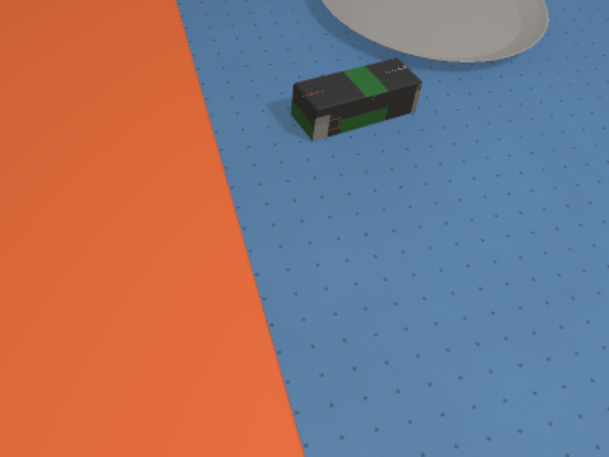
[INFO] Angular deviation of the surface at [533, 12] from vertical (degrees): 60
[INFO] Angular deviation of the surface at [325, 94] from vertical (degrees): 90
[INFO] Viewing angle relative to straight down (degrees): 43
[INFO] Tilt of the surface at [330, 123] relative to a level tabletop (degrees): 90
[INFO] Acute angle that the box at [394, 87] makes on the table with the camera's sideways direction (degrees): 29
